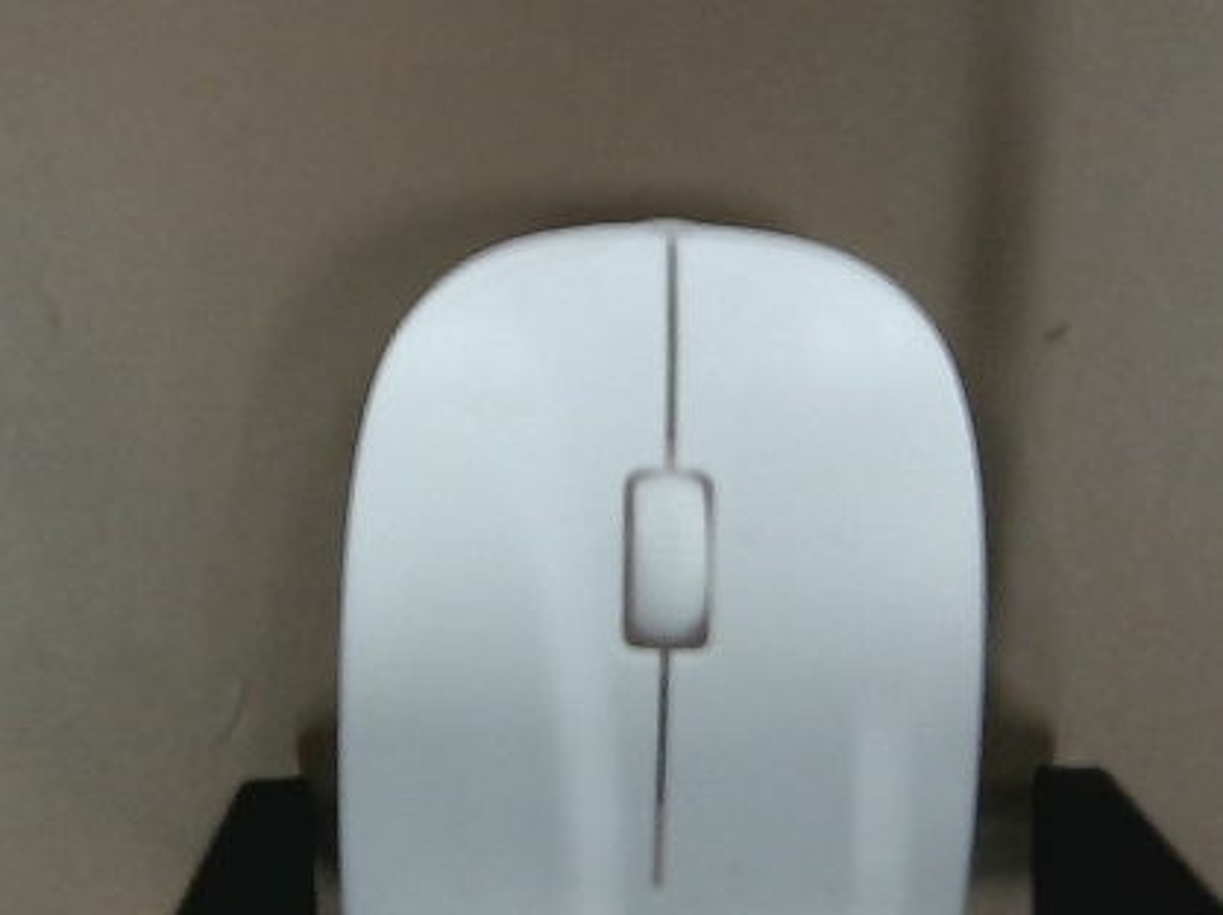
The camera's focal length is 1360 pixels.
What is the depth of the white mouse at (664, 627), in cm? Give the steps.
Physical span ≈ 5.8 cm
Edge pixels: (344, 627), (981, 627)
Span in the image = 981 − 344 = 637 px
Distance from the camera = focal length × physical span / span in the image = 1360 × 5.8 / 637 = 12.4 cm
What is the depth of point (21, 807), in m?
0.15
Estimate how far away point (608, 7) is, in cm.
12.8
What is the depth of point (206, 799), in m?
0.15
